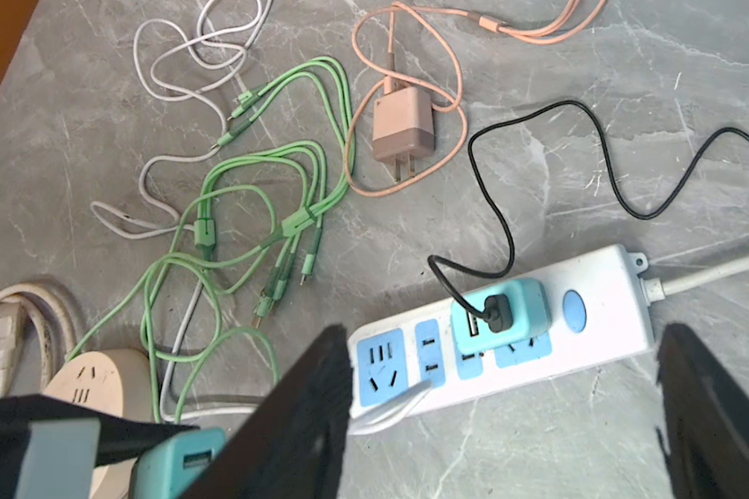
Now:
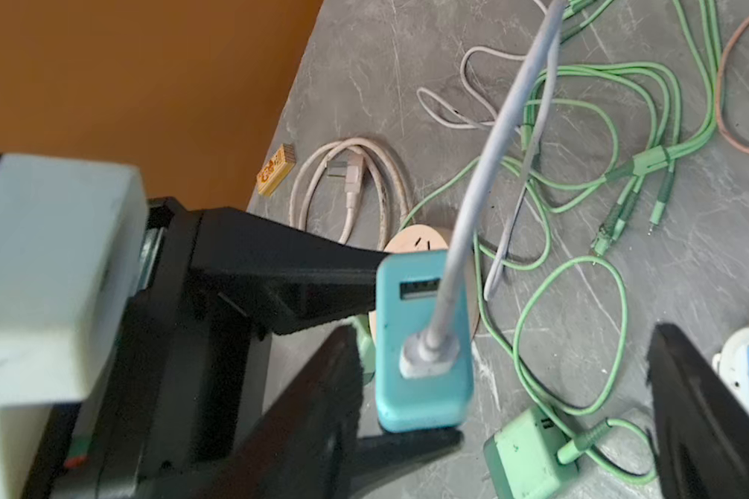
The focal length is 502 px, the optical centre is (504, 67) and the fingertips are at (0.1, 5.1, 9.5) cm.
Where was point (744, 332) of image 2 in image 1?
[355, 333]
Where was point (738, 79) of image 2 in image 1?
[363, 141]
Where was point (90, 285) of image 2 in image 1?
out of view
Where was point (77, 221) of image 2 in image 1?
out of view
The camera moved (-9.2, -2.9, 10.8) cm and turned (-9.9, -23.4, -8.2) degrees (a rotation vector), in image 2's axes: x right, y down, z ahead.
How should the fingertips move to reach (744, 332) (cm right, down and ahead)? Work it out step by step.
Match in image 1: (355, 333)
Lens distortion: small
With the camera's turn undone = (355, 333) rotated by (9.9, 23.4, 8.2) degrees = (541, 214)
Parallax in x = 541 - 744 = -203 px
Pixels from centre = 541 - 504 = 37 px
Depth = (focal length * move right - pixels from centre * move ahead) / parallax = (502 * (-9.2) - 37 * 10.8) / (-203) = (-4618.4 - 399.6) / (-203) = -5018 / (-203) = 24.7 cm
Right of the camera ~ 11.8 cm
Down from the camera ~ 12.2 cm
Offset = (right, down, depth) - fingertips = (11.8, 12.2, 24.7) - (0.1, 5.1, 9.5) = (11.7, 7.1, 15.2) cm
Between the fingers? no
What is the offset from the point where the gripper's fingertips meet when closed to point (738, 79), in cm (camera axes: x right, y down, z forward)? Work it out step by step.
Match in image 1: (363, 141)
Lens distortion: small
With the camera's turn undone = (363, 141) rotated by (9.9, 23.4, 8.2) degrees = (570, 46)
Parallax in x = 570 - 738 = -168 px
Pixels from centre = 570 - 504 = 66 px
Depth = (focal length * move right - pixels from centre * move ahead) / parallax = (502 * (-9.2) - 66 * 10.8) / (-168) = (-4618.4 - 712.8) / (-168) = -5331.2 / (-168) = 31.7 cm
Right of the camera = (x - centre x) * depth / focal length = (738 - 504) * 31.7 / 502 = 14.8 cm
Down from the camera = (y - centre y) * depth / focal length = (79 - 67) * 31.7 / 502 = 0.8 cm
Offset = (right, down, depth) - fingertips = (14.8, 0.8, 31.7) - (0.1, 5.1, 9.5) = (14.7, -4.3, 22.2) cm
Between the fingers? no
